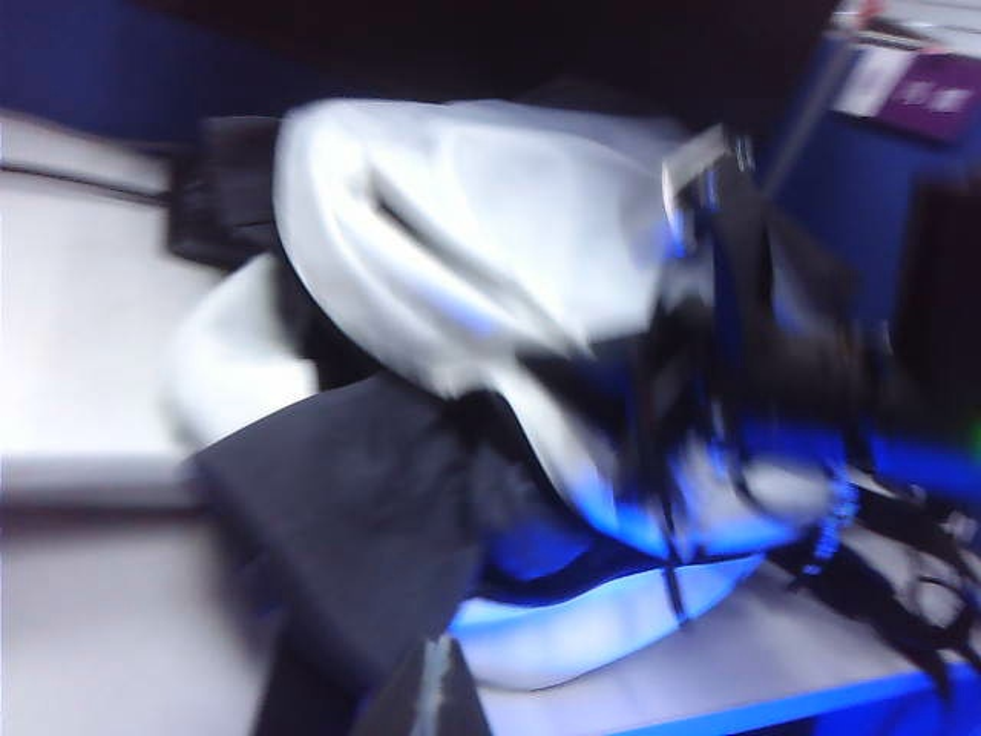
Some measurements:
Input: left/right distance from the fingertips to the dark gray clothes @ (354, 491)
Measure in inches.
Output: 1.9 inches to the left.
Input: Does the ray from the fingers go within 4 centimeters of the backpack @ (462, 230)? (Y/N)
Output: Y.
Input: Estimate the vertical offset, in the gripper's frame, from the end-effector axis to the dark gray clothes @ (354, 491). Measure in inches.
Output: 3.6 inches down.
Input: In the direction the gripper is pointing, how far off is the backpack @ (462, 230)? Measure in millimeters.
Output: ~233 millimeters.
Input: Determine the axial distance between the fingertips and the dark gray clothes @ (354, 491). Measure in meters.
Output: ~0.146 meters.
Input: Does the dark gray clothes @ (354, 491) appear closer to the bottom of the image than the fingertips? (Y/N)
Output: N.
